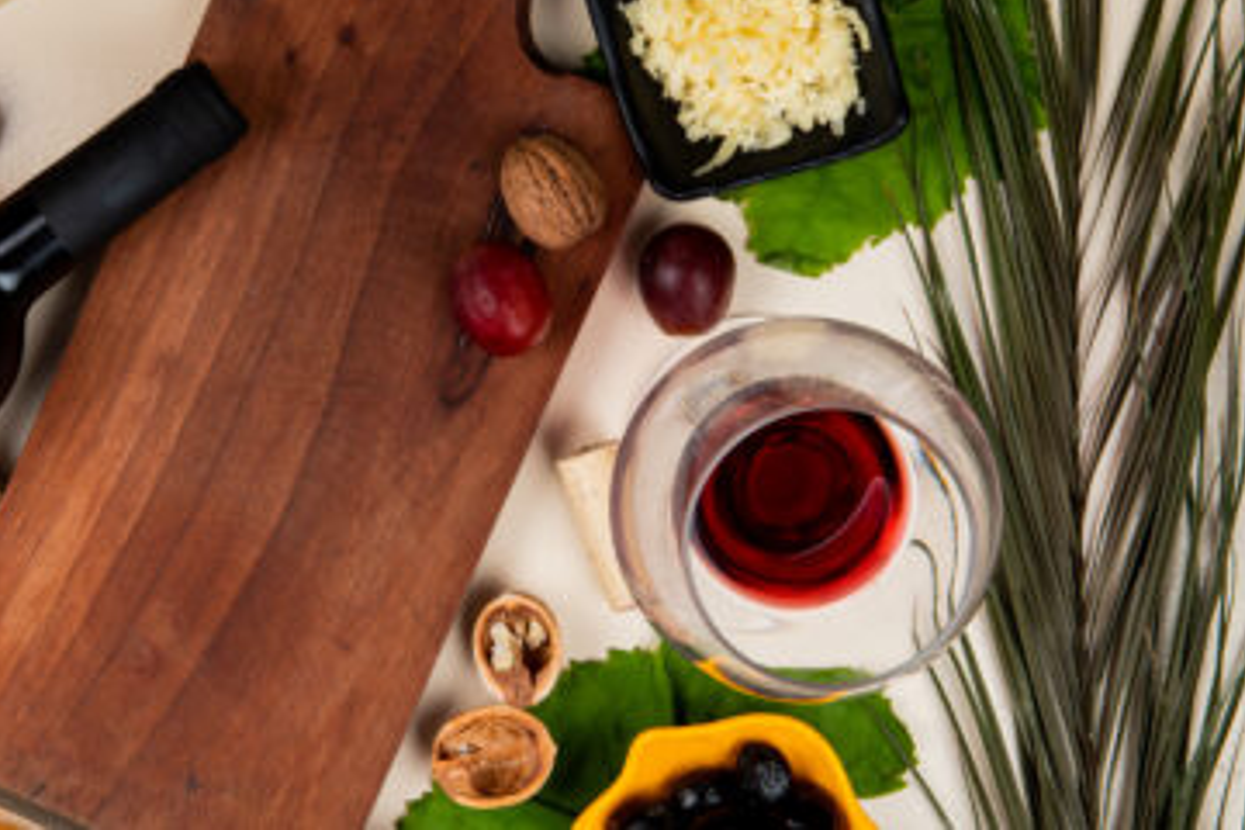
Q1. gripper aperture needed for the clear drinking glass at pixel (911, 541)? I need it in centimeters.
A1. Approximately 10.1 cm.

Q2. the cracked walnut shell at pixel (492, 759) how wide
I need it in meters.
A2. The cracked walnut shell at pixel (492, 759): about 0.030 m.

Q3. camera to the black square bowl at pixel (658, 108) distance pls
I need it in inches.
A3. Roughly 24.7 in from the viewpoint.

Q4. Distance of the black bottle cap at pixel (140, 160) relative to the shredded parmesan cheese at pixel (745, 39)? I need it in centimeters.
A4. That's roughly 18.8 cm.

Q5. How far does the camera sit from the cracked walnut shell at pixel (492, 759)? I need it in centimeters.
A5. About 65.5 cm from the camera.

